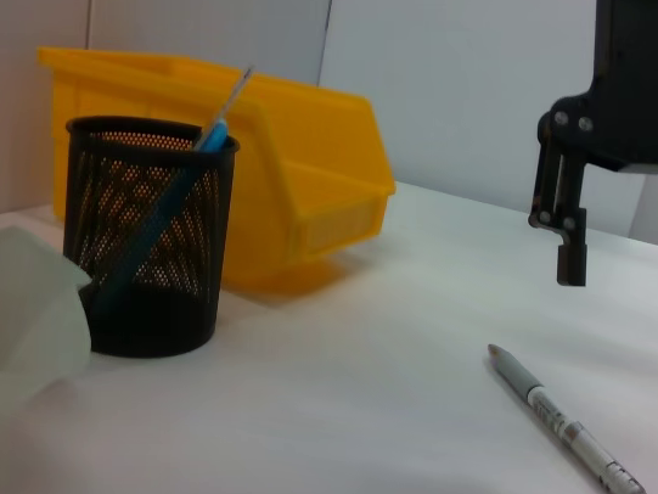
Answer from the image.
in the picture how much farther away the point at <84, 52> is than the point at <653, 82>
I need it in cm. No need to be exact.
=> 23 cm
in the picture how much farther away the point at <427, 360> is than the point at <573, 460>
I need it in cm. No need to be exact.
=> 8 cm
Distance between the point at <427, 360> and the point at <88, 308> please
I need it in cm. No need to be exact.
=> 18 cm
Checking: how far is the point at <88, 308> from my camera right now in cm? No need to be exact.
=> 36 cm
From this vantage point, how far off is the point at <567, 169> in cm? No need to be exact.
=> 31 cm
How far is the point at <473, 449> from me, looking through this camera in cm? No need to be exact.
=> 33 cm
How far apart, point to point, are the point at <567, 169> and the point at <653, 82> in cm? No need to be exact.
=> 5 cm
